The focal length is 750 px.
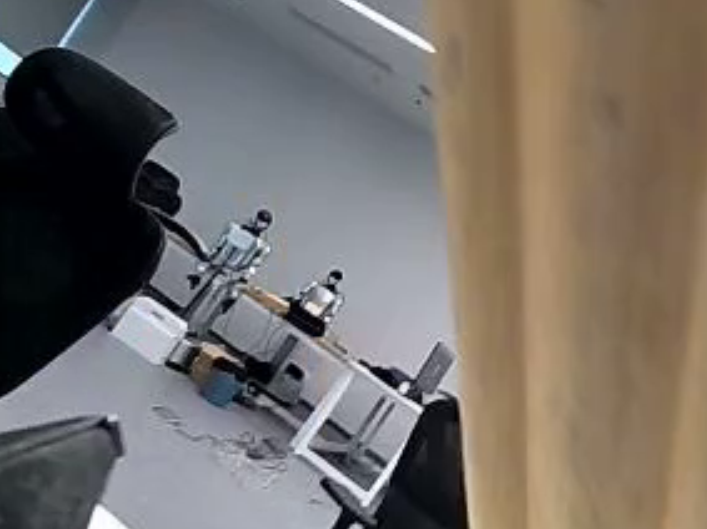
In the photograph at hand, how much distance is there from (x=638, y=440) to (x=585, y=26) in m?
0.04

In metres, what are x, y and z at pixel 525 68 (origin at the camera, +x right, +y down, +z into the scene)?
(0.017, -0.019, 0.075)

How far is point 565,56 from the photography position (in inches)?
2.84

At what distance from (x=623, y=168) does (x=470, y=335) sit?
2.7 cm

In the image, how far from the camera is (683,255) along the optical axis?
2.87 inches

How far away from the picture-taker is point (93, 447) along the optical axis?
90mm

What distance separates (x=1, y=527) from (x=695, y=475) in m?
0.07

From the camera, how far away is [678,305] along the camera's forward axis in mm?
74

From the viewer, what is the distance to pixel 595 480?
0.282 feet

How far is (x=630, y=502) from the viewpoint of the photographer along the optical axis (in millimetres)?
86

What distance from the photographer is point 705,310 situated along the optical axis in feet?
0.24

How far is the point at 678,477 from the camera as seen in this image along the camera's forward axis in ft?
0.27

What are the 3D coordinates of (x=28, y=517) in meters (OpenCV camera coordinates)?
(-0.032, 0.025, 0.076)

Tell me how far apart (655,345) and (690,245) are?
0.035ft

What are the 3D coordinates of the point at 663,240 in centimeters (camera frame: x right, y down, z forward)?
(3.1, -0.2, 7.3)

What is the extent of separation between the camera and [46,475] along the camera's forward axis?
0.08 m
